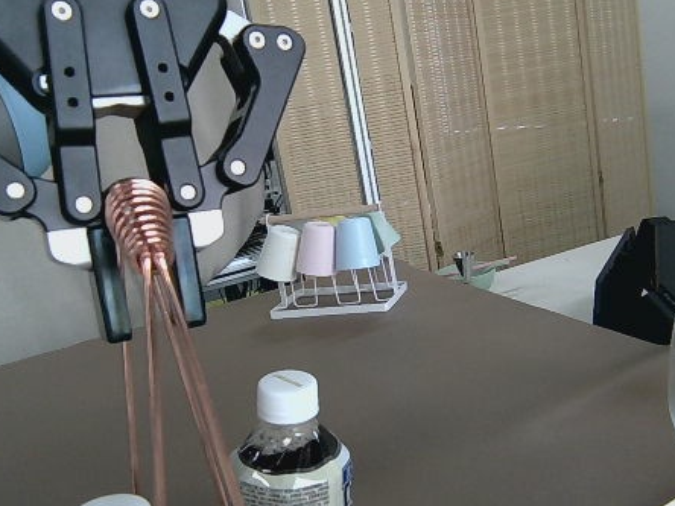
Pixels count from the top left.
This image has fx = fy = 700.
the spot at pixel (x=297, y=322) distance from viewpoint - 1227 mm
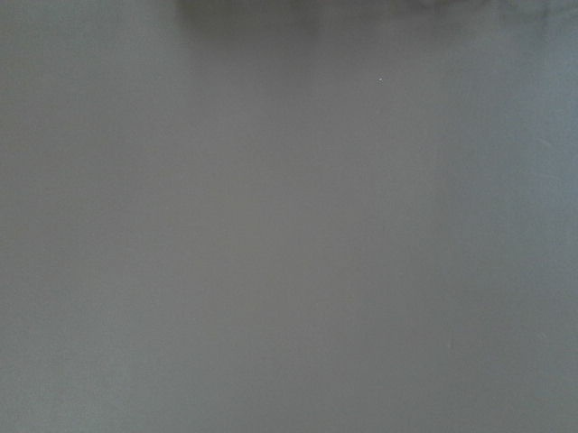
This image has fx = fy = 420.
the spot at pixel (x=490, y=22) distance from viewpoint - 355 mm
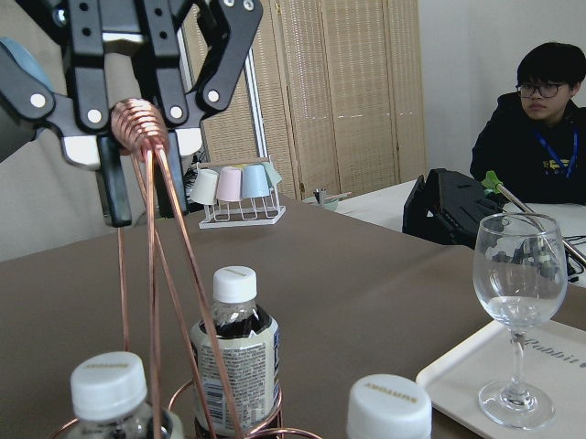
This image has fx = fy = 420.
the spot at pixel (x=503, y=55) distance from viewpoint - 2587 mm
